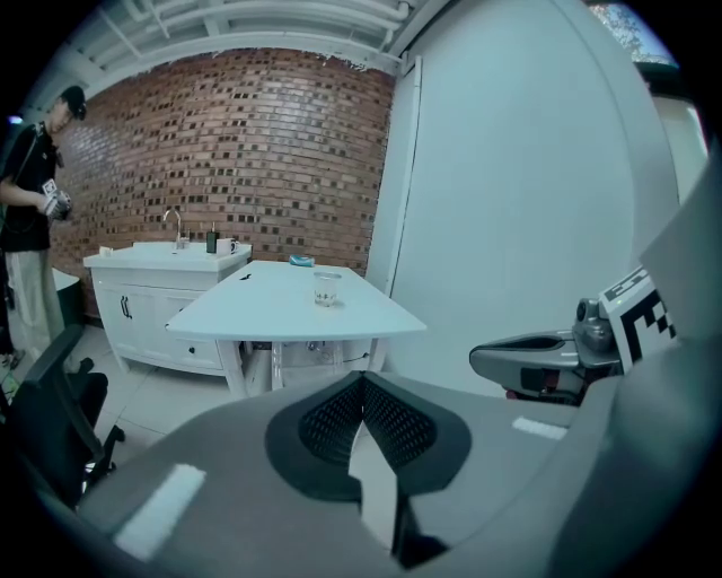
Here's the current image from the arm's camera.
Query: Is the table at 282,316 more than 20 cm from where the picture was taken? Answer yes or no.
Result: Yes
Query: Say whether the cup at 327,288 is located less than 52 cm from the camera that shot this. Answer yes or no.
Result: Yes
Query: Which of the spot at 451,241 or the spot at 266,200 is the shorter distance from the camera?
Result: spot at 451,241
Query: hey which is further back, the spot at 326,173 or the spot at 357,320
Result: spot at 326,173
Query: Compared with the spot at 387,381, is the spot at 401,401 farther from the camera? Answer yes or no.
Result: No
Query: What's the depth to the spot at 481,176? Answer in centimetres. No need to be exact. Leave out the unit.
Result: 45
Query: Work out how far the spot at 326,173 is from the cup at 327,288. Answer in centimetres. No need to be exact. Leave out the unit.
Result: 99
